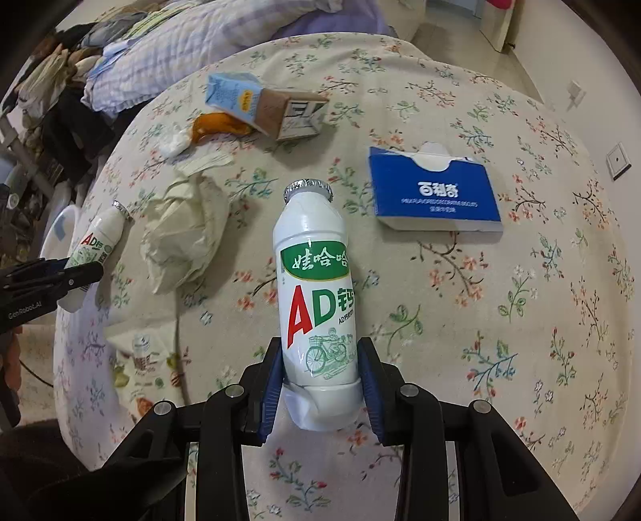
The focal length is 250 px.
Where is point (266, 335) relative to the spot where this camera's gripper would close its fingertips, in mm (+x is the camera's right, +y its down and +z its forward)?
(-35, -5, 13)

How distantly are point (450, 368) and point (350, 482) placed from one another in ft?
0.310

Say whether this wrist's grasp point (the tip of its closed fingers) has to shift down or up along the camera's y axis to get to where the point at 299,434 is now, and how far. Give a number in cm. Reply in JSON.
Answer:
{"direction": "down", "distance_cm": 5.2}

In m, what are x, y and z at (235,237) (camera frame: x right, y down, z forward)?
(-0.060, -0.031, 0.161)

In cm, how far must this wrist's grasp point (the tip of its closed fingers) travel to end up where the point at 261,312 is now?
4.5

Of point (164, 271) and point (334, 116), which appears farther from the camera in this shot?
point (334, 116)

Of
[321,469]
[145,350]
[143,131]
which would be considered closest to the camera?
[321,469]

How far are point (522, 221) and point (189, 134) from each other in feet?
1.011

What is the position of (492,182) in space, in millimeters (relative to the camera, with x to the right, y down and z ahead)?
(140, -82, 156)

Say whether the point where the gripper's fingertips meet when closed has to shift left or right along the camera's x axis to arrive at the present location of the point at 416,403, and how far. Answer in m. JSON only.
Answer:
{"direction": "right", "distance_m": 0.029}

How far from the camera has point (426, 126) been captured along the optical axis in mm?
174

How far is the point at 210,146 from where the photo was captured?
0.629 feet

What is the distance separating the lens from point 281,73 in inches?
8.06

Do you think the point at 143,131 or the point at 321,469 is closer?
the point at 321,469

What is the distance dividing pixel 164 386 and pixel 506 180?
31.9 cm

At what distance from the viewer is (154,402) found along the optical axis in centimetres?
13.7

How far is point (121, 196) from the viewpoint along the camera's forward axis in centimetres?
19.7

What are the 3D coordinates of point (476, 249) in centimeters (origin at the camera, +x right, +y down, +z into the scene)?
(10.5, -2.2, 14.5)

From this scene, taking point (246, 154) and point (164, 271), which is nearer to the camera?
point (164, 271)

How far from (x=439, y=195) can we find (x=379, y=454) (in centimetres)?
16.3

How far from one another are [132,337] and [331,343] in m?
0.170

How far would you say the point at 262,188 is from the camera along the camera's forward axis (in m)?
0.169

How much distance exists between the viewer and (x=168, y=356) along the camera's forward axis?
145 millimetres

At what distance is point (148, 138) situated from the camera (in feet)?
0.715

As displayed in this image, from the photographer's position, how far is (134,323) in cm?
15.5

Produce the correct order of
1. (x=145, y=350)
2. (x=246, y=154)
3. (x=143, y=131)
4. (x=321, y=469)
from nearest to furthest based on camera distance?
1. (x=321, y=469)
2. (x=145, y=350)
3. (x=246, y=154)
4. (x=143, y=131)

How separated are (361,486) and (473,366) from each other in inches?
4.05
